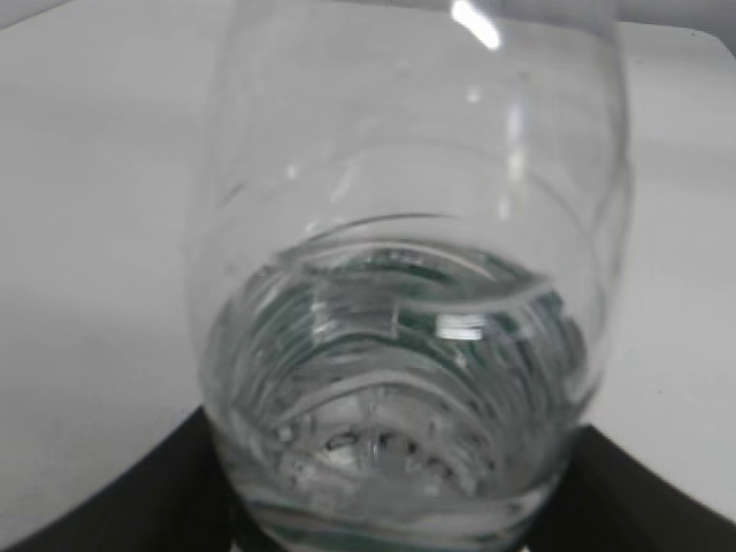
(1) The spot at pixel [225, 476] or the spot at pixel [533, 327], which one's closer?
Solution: the spot at pixel [225, 476]
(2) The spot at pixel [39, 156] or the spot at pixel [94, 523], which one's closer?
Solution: the spot at pixel [94, 523]
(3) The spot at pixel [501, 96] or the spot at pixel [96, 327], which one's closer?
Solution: the spot at pixel [96, 327]
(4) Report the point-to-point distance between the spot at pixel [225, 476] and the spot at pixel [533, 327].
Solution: 15.5 centimeters
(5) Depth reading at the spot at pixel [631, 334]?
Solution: 22.5 centimeters
